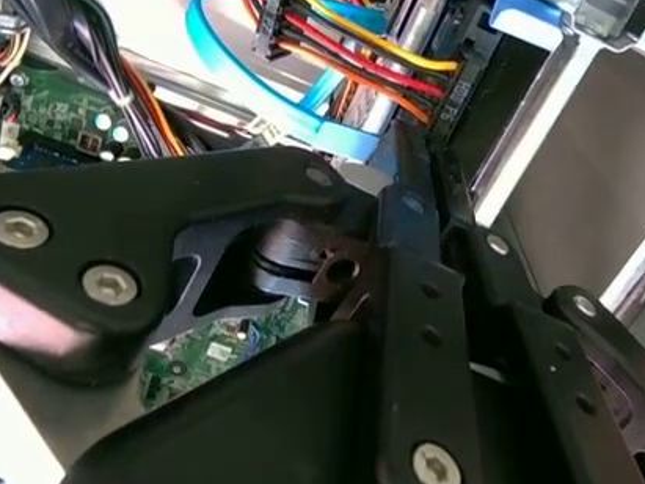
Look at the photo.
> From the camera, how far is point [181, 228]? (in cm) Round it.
Looks like 9 cm.
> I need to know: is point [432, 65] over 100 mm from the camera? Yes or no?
yes
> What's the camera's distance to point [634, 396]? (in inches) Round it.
Roughly 4 in.
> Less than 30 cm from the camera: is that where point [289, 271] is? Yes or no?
yes
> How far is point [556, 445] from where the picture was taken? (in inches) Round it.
Roughly 3 in from the viewpoint.
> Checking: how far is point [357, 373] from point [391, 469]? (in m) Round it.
Roughly 0.02 m.
